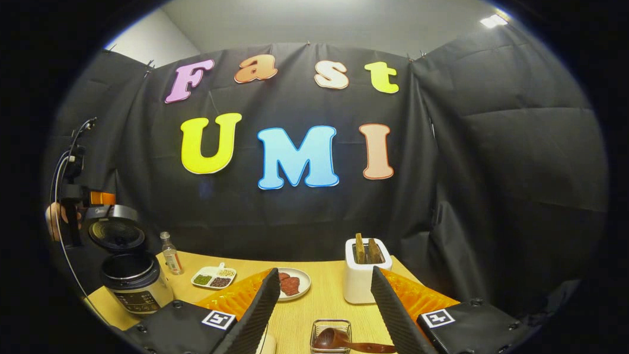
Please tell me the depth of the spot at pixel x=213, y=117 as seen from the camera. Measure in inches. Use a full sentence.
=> The estimated depth of the spot at pixel x=213, y=117 from the camera is 33.3 inches.
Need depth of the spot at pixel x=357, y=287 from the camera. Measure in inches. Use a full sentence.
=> The spot at pixel x=357, y=287 appears at a camera distance of 16.0 inches.
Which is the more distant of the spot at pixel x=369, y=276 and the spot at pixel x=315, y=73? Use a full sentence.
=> When the spot at pixel x=369, y=276 and the spot at pixel x=315, y=73 are compared by camera distance, the farther is the spot at pixel x=315, y=73.
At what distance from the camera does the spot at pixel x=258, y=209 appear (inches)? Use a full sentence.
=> Along the camera's viewing axis, the spot at pixel x=258, y=209 is 33.6 inches out.
